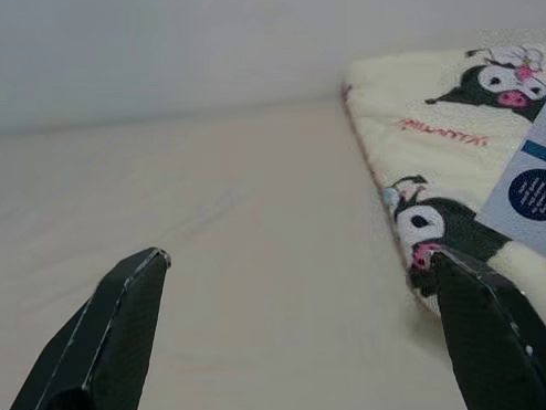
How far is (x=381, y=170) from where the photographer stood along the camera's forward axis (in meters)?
0.700

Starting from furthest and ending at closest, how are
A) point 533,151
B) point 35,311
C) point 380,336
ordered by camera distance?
1. point 35,311
2. point 380,336
3. point 533,151

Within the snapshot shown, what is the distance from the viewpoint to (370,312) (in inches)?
21.33

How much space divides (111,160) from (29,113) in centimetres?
25.2

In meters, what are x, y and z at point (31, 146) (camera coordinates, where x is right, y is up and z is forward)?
(-0.501, 0.122, 0.919)

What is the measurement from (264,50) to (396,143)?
1.120 feet

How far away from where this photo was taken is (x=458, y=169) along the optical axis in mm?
648

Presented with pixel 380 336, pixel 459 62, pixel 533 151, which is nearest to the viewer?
pixel 533 151

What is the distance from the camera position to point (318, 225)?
66.3 centimetres

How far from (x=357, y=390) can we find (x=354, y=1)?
69.8 cm

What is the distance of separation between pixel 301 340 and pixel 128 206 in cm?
39.4

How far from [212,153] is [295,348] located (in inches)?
17.17

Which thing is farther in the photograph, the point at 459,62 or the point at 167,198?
the point at 459,62

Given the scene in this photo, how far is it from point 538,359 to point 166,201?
28.21 inches

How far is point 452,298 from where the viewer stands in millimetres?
101

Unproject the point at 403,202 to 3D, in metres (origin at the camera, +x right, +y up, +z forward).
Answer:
(0.178, 0.004, 0.617)

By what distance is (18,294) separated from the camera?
626 millimetres

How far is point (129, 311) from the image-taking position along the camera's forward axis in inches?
3.35

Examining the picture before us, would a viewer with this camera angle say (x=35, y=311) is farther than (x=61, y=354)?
Yes

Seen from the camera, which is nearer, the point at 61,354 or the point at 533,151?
the point at 61,354

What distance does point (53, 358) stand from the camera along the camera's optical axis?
0.235 ft

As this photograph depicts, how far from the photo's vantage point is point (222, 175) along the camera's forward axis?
787 millimetres

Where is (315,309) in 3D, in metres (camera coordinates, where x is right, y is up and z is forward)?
(0.051, -0.126, 0.552)
